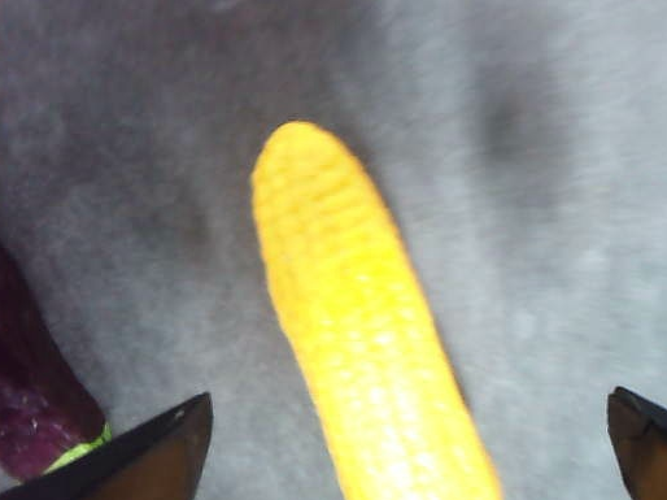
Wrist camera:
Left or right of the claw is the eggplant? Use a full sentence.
In the photo, the eggplant is found to the left of the gripper.
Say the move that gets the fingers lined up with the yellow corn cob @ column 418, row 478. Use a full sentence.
Before approaching the yellow corn cob, the arm must first move 0.002 m to the right and 0.030 m down.
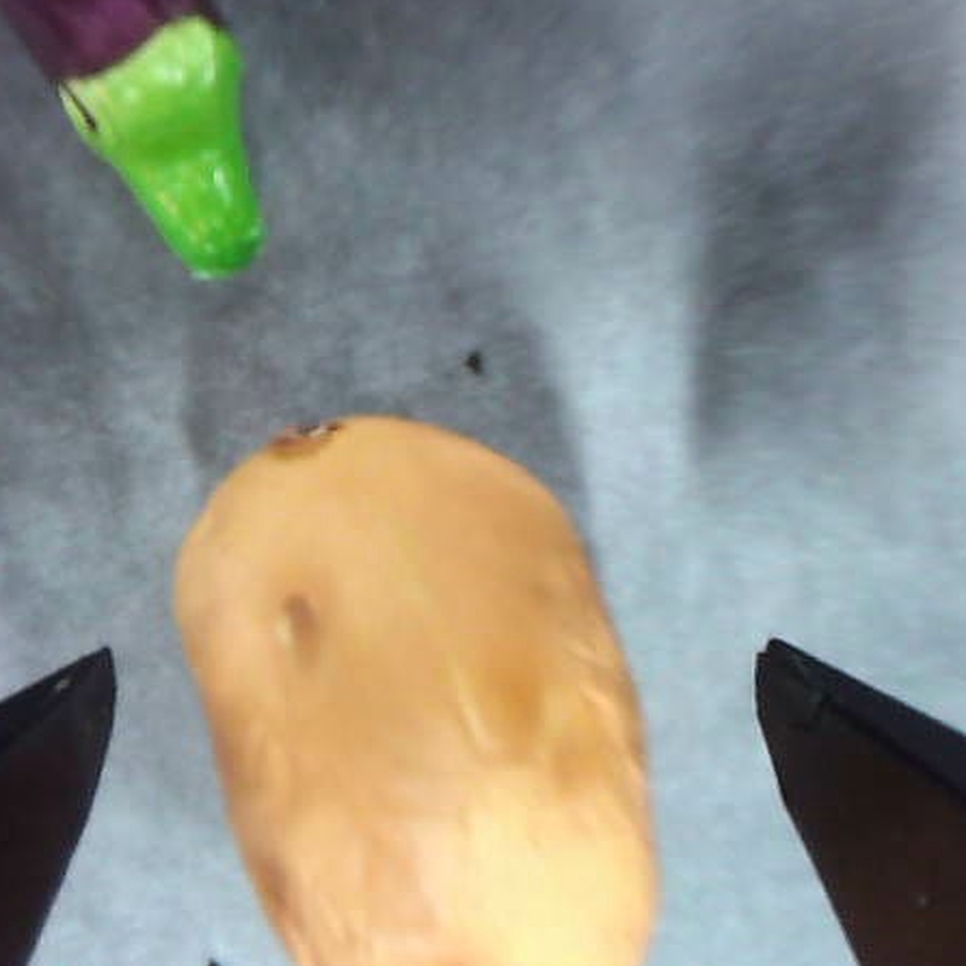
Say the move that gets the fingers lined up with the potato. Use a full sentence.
Before approaching the potato, the arm must first move 0.004 m to the left and 0.012 m up.
